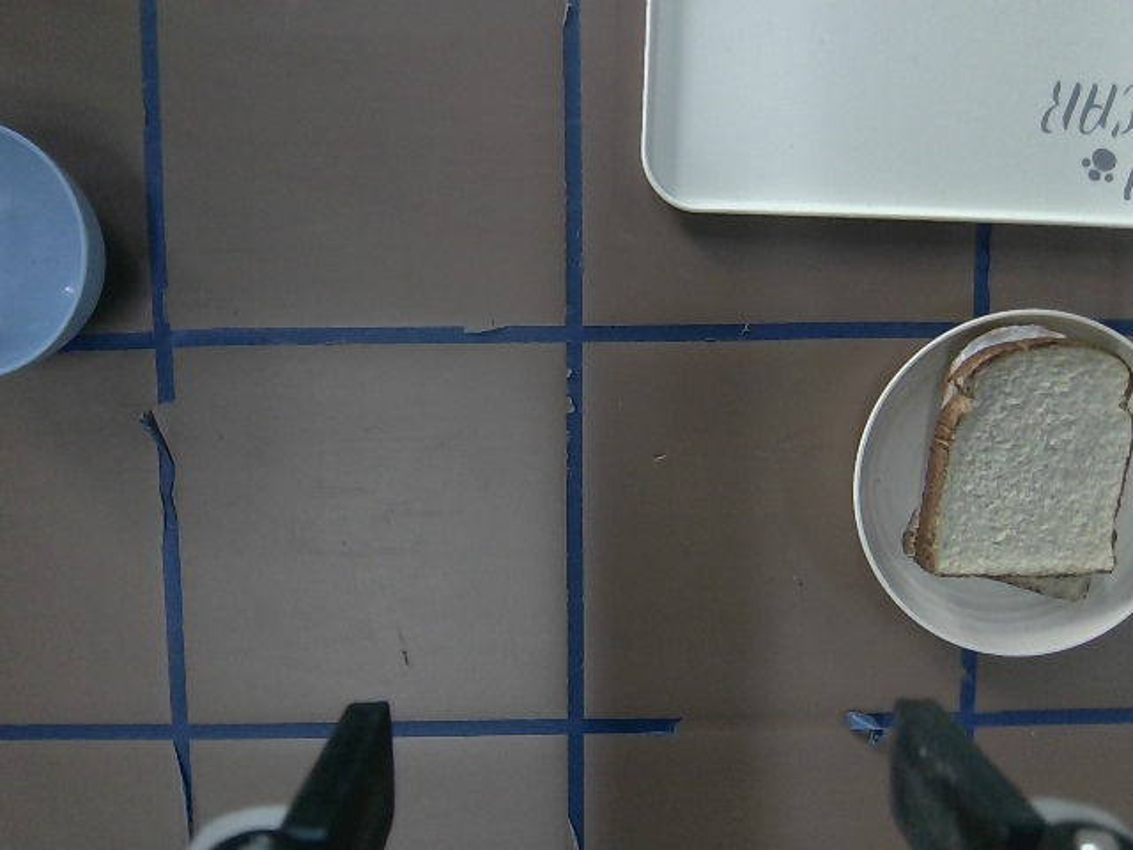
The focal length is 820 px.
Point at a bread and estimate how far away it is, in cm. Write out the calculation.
Location: (1032, 438)
Edges: (1005, 580), (1051, 331)
Span in pixels = √((1051 - 1005)² + (580 - 331)²) = 253 px
Physical span ≈ 13.9 cm
Depth = focal length × physical span / span in pixels = 820 × 13.9 / 253 = 45.1 cm
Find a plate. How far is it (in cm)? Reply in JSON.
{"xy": [994, 618], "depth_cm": 48.5}
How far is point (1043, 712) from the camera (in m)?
0.503
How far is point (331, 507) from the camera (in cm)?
48.7
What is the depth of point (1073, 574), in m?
0.461
